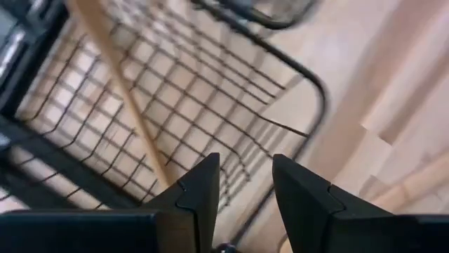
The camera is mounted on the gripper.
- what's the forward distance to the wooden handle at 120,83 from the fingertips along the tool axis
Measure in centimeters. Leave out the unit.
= 17.1
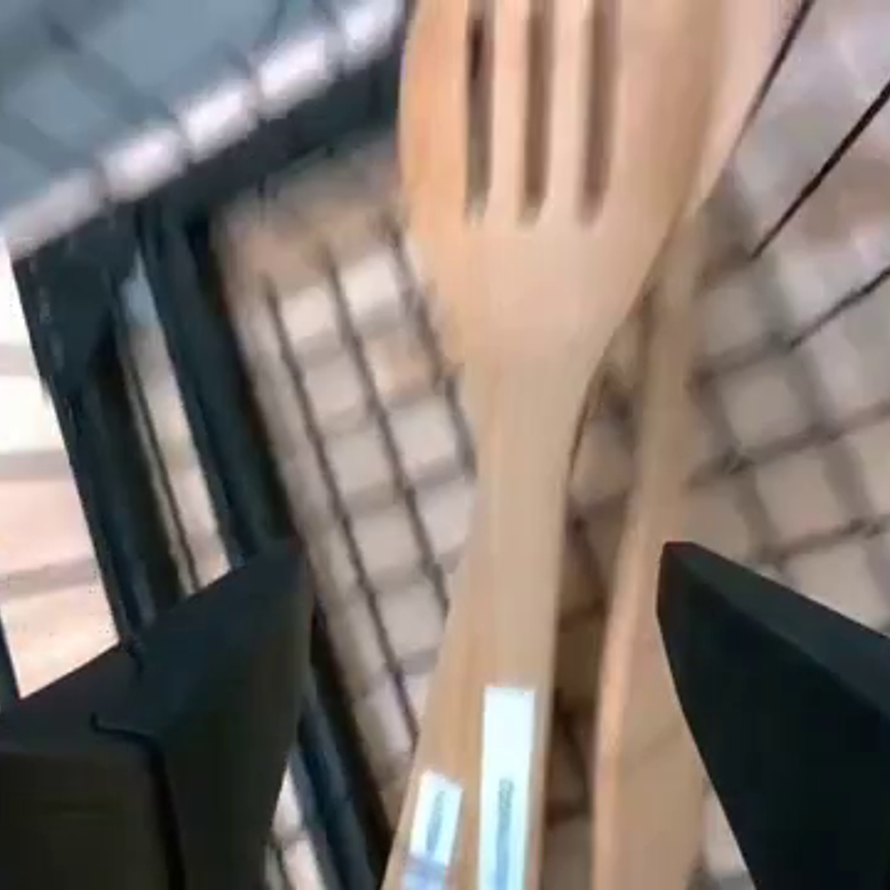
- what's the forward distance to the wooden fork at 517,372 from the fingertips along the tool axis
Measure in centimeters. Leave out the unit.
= 6.6
